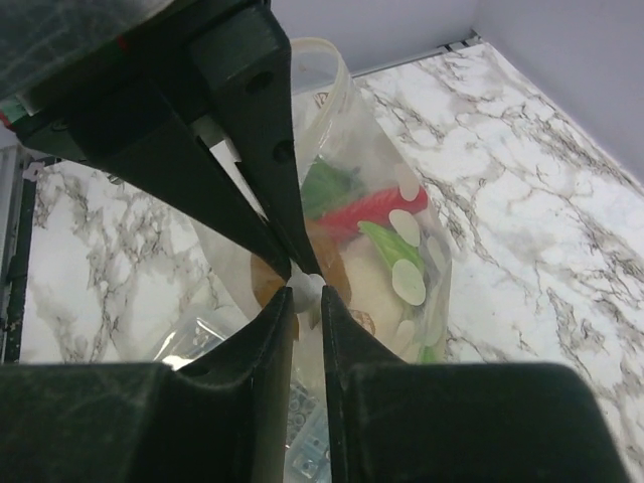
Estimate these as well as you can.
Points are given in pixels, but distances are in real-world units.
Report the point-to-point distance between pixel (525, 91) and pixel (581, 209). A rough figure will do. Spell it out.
twenty-one centimetres
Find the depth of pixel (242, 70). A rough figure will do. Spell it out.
nine centimetres
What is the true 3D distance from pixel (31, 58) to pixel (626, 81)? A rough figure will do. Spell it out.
fifty-six centimetres
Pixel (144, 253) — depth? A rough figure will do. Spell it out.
forty-six centimetres
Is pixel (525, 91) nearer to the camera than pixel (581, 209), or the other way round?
pixel (581, 209)
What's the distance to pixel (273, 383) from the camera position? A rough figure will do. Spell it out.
eight centimetres
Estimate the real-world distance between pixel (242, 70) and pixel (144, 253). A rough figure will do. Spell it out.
forty-two centimetres
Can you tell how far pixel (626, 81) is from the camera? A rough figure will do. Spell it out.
forty-four centimetres
